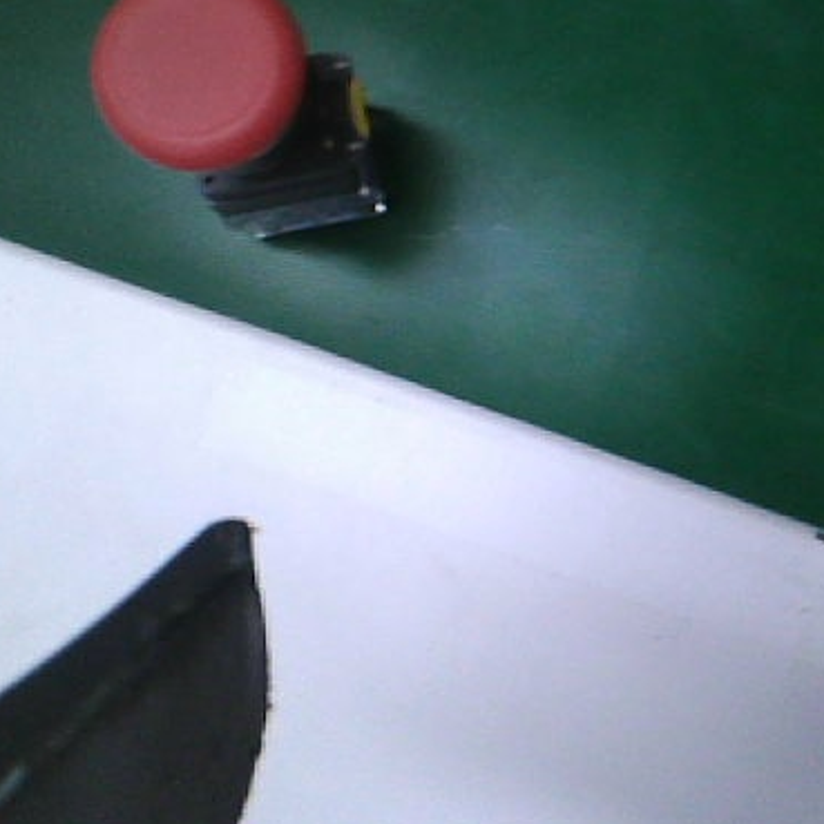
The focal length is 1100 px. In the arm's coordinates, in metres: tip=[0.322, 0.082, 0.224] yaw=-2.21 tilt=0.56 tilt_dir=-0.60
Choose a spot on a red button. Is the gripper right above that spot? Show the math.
Red button: at (197, 63)
Spot straight below the gripper: (588, 546)
Gap right in the image ≈ -0.066 m
Gap up in the image ≈ 0.088 m
Image right, in the arm's axes = (cos(yaw), sin(yaw)) = (cos(-2.21), sin(-2.21)) = (-0.597, -0.803)
Image up, in the arm's axes = (-sin(yaw), cos(yaw)) = (0.803, -0.597)
Move = gap right × image right + gap up × image up = -0.066 × (-0.597, -0.803) + 0.088 × (0.803, -0.597) = (0.110, 0.000) m
Target = tip + move = (0.322, 0.082) + (0.110, 0.000) = (0.432, 0.082) m
Length of the move = √(0.110² + 0.000²) = 0.110 m
Lined up (within 0.02 m)? 0.110 ≥ 0.02, so no
